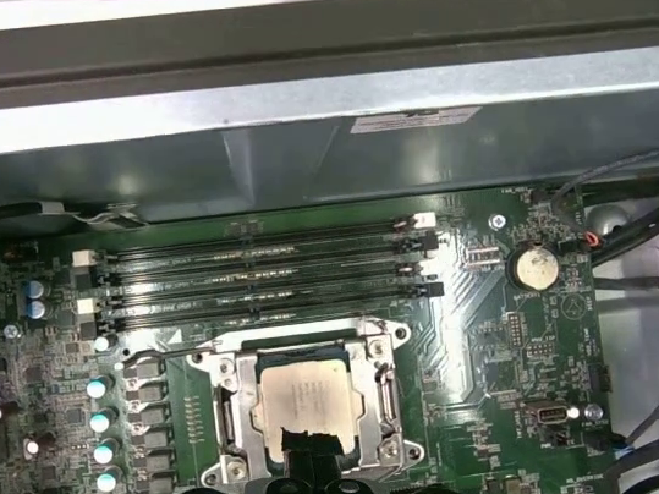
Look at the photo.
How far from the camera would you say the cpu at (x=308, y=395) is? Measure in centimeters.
around 22 cm

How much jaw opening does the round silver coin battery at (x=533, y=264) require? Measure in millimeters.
around 22 mm

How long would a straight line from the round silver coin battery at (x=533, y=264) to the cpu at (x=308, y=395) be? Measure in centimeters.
around 12 cm

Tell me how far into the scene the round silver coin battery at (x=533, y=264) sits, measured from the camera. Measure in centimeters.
around 22 cm

